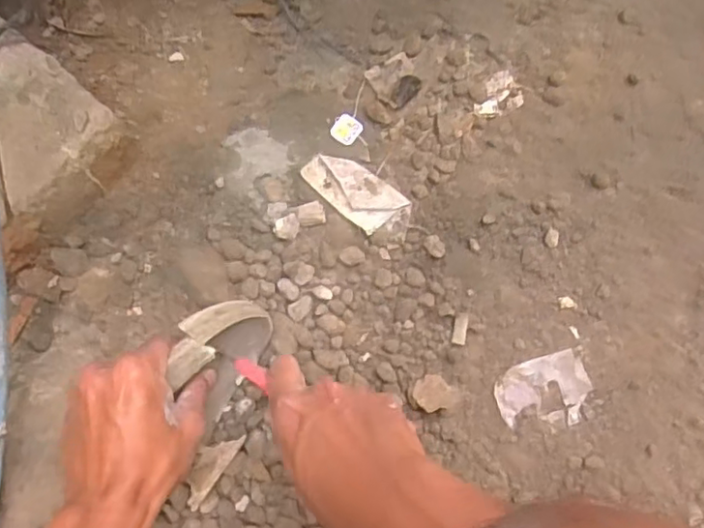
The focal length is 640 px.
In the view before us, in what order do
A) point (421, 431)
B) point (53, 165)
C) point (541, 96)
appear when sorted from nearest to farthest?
point (53, 165) → point (421, 431) → point (541, 96)

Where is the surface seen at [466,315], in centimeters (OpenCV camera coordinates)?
(9.8, 4.4, 54.6)

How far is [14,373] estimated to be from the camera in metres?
0.501

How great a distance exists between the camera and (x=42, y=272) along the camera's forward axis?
1.691 feet

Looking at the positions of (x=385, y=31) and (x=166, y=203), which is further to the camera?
(x=385, y=31)

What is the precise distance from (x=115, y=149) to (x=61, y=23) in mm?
148

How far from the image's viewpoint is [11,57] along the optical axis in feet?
1.613

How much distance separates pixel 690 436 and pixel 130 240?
1.623ft

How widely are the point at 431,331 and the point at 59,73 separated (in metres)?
0.361

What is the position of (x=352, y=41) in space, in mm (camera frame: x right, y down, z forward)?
(0, -212, 606)

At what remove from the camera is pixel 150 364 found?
0.414 metres

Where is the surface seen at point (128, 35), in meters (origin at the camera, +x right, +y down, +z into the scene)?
(-0.202, -0.206, 0.573)

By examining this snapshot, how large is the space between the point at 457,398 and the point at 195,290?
0.773 feet

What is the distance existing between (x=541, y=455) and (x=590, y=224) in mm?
207

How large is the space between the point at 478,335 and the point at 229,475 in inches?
9.22

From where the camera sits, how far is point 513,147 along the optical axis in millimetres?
585

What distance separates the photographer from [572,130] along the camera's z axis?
1.940 ft

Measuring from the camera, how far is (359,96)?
58.3cm

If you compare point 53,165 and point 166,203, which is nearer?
point 53,165

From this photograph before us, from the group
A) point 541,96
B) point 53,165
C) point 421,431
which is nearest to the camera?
point 53,165

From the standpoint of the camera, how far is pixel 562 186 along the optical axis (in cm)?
57.8

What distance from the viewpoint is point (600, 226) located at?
56.9 centimetres

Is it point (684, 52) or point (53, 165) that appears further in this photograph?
point (684, 52)
